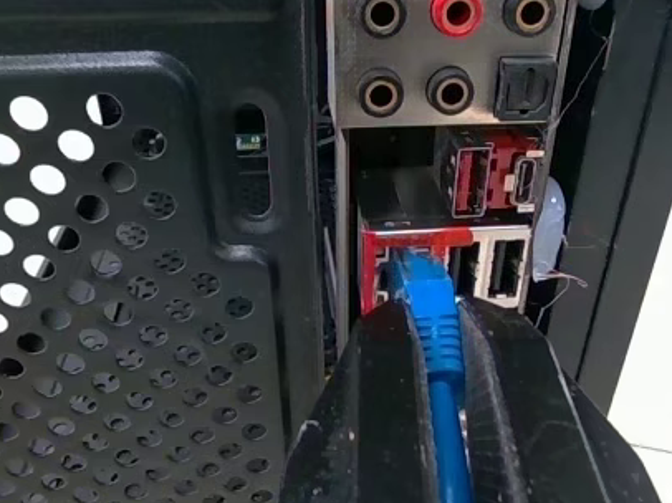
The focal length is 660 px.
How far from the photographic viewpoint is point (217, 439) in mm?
139

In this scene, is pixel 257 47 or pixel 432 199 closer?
pixel 257 47

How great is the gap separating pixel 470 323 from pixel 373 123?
4.1 cm

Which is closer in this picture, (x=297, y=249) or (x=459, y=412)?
(x=459, y=412)

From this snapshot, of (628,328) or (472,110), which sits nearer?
(472,110)

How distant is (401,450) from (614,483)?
0.020 metres

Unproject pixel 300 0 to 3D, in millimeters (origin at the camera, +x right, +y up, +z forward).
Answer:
(-5, 37, 98)

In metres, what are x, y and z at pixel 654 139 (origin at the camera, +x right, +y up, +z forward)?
(0.058, 0.020, 0.116)

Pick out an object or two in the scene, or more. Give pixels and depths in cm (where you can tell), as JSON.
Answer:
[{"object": "plug", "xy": [417, 278], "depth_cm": 10.6}, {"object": "blue ethernet cable", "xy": [447, 477]}, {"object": "round audio jacks", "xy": [456, 14], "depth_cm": 10.4}]

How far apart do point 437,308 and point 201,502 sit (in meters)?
0.083

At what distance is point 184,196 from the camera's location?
110mm

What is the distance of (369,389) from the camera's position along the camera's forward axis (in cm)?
7.1

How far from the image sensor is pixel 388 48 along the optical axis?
106mm

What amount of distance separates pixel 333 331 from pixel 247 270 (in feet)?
0.088

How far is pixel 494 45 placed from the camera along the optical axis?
4.21 inches

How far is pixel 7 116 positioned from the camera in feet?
0.327

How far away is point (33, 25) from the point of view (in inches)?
3.71

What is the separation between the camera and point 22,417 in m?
0.131
